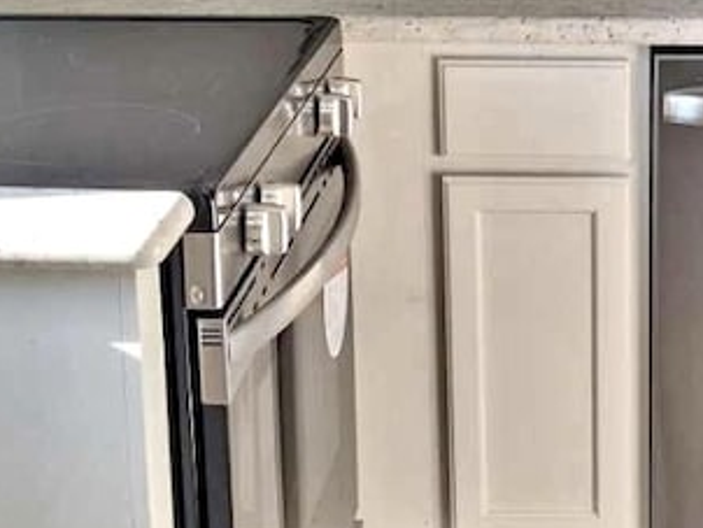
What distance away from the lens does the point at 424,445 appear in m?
2.56

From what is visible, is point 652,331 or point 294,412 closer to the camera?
point 294,412

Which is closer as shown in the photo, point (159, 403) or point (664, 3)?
point (159, 403)

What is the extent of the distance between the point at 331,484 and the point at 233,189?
2.18ft

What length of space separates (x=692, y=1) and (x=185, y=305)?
990mm

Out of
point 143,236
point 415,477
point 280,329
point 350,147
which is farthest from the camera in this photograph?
point 415,477

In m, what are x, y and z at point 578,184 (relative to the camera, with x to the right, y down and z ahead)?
(0.28, -0.10, 2.42)

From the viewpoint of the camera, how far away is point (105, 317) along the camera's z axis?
63.1 inches

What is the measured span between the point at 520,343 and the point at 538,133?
277 millimetres

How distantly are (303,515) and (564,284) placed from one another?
21.3 inches

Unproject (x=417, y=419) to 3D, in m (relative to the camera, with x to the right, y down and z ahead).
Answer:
(0.09, 0.20, 2.55)

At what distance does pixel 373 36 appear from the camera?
2.38m

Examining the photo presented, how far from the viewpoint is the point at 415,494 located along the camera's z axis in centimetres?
259

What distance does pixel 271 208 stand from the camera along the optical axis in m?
1.78

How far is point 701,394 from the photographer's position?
248cm

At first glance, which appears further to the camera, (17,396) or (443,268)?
(443,268)

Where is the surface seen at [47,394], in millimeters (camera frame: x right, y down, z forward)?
(-249, 107, 1634)

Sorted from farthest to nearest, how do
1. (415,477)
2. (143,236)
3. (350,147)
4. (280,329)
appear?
(415,477), (350,147), (280,329), (143,236)

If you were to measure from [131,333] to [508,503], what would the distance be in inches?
42.1

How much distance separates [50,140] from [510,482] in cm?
98

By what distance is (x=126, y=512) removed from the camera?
1652 millimetres

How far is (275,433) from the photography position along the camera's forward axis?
196cm

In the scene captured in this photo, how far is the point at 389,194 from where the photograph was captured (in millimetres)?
2457
